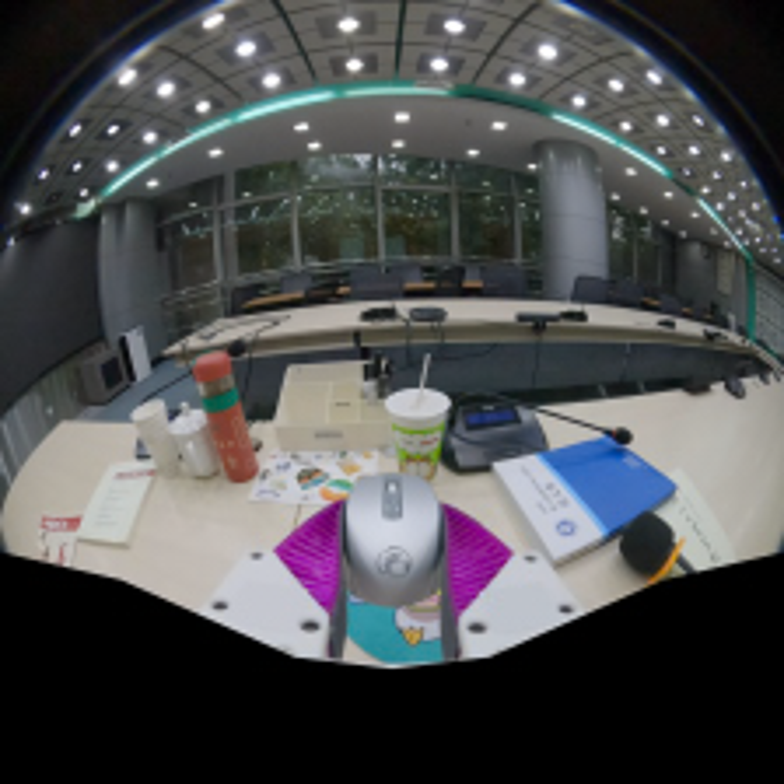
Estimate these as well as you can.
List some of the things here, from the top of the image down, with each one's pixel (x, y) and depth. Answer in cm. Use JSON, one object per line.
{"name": "black office chair", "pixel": [449, 278], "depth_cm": 296.0}
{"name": "black office chair", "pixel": [498, 281], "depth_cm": 329.6}
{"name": "black office chair", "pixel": [365, 281], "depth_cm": 291.4}
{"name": "black office chair", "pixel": [586, 288], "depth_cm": 283.0}
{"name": "black office chair", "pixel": [628, 292], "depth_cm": 316.6}
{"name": "black office chair", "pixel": [239, 295], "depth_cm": 388.4}
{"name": "red bottle", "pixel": [215, 376], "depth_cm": 40.6}
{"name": "beige storage box", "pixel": [320, 407], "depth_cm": 59.0}
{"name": "green white paper cup", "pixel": [414, 418], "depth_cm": 40.3}
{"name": "black foam microphone", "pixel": [621, 435], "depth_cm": 44.0}
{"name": "white bottle", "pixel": [194, 435], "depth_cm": 43.9}
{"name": "sticker sheet", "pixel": [285, 477], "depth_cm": 49.3}
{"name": "blue white book", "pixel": [572, 502], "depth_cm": 36.2}

